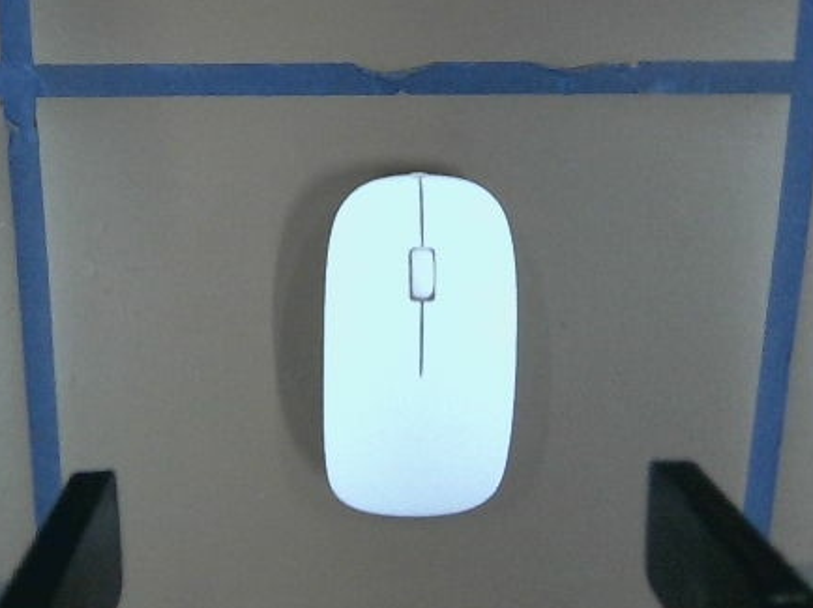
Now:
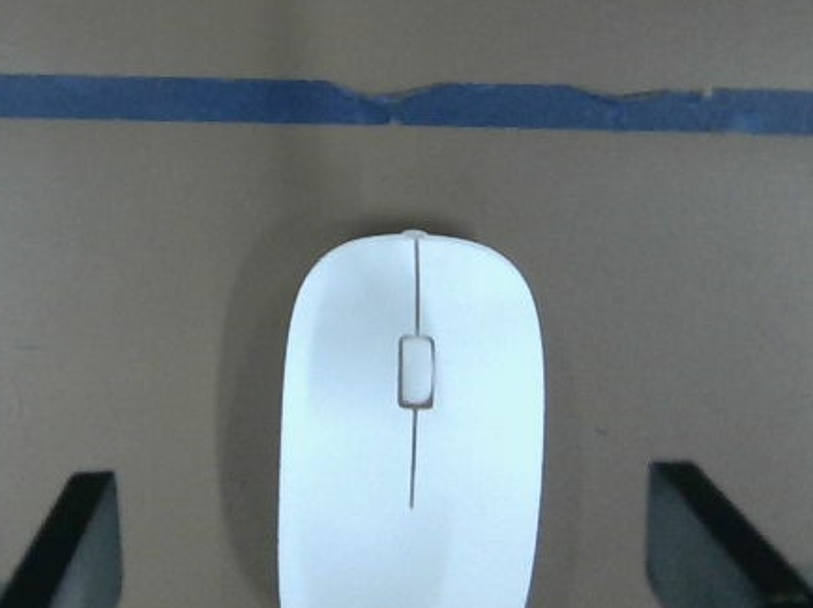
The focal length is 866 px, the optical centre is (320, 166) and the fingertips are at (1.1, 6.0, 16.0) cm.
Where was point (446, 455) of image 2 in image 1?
[445, 336]
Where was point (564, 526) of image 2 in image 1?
[537, 400]
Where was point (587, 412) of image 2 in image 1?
[551, 310]
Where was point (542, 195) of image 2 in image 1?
[513, 144]
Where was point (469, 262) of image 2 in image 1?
[459, 194]
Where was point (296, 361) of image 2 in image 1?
[334, 270]
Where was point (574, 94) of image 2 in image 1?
[534, 68]
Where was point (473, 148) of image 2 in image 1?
[460, 111]
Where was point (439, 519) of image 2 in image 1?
[441, 385]
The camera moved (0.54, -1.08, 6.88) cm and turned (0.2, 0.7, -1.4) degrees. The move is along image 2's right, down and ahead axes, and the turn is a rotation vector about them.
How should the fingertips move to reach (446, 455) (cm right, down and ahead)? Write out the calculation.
Match in image 1: (445, 336)
Lens distortion: small
Corrected for the turn = (445, 336) rotated by (-0.2, -0.7, 1.4) degrees = (430, 342)
Disparity in y = 342 − 455 = -113 px
Pixels from centre = 342 − 166 = 176 px
Depth = (focal length × move down − pixels from centre × move ahead) ÷ disparity = (866 × (-1.08) − 176 × 6.88) ÷ (-113) = (-935.28 − 1210.88) ÷ (-113) = -2146.16 ÷ (-113) = 19.0 cm
Right of the camera = (x − centre x) × depth ÷ focal length = (446 − 320) × 19.0 ÷ 866 = 2.8 cm
Down from the camera = (y − centre y) × depth ÷ focal length = (455 − 166) × 19.0 ÷ 866 = 6.3 cm
Offset = (right, down, depth) − fingertips = (2.8, 6.3, 19.0) − (1.1, 6.0, 16.0) = (1.7, 0.3, 3.0) cm
Would the fingertips close on that exact spot? no
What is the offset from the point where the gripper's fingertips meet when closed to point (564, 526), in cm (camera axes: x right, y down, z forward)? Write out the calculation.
Match in image 1: (537, 400)
Lens distortion: small
Corrected for the turn = (537, 400) rotated by (-0.2, -0.7, 1.4) degrees = (520, 408)
Disparity in y = 408 − 526 = -118 px
Pixels from centre = 408 − 166 = 242 px
Depth = (focal length × move down − pixels from centre × move ahead) ÷ disparity = (866 × (-1.08) − 242 × 6.88) ÷ (-118) = (-935.28 − 1664.96) ÷ (-118) = -2600.24 ÷ (-118) = 22.0 cm
Right of the camera = (x − centre x) × depth ÷ focal length = (564 − 320) × 22.0 ÷ 866 = 6.2 cm
Down from the camera = (y − centre y) × depth ÷ focal length = (526 − 166) × 22.0 ÷ 866 = 9.1 cm
Offset = (right, down, depth) − fingertips = (6.2, 9.1, 22.0) − (1.1, 6.0, 16.0) = (5.1, 3.1, 6.0) cm
Would the fingertips close on that exact spot? no
